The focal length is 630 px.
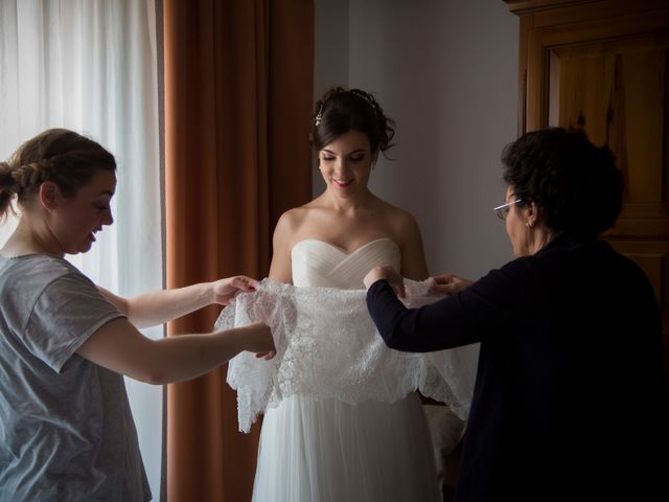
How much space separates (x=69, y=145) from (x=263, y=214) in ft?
4.18

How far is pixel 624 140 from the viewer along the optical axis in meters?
1.97

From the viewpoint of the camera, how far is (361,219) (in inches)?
75.7

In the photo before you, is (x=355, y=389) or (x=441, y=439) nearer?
(x=355, y=389)

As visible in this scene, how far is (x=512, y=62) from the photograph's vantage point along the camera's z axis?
2.83 meters

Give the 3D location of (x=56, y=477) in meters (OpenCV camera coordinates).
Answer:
(-0.50, 0.40, 1.13)

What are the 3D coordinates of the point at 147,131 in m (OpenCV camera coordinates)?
(-0.60, -0.38, 2.03)

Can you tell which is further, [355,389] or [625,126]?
[625,126]

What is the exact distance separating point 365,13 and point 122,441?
99.8 inches

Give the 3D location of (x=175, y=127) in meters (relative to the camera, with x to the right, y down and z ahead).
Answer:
(-0.51, -0.40, 2.05)

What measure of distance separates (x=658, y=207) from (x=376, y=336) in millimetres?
1006

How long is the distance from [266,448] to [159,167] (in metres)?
0.96

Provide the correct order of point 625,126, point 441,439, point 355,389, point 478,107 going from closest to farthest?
1. point 355,389
2. point 625,126
3. point 441,439
4. point 478,107

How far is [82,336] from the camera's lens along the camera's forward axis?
1.09 m

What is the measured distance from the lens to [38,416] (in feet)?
3.72

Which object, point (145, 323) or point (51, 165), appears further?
point (145, 323)

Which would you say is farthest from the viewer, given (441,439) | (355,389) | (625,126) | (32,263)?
(441,439)

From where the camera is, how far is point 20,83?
1658mm

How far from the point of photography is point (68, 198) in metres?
1.21

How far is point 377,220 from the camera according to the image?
6.32 feet

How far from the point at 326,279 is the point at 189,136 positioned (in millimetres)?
722

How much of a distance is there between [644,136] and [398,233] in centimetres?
82

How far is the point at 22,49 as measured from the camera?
1663mm
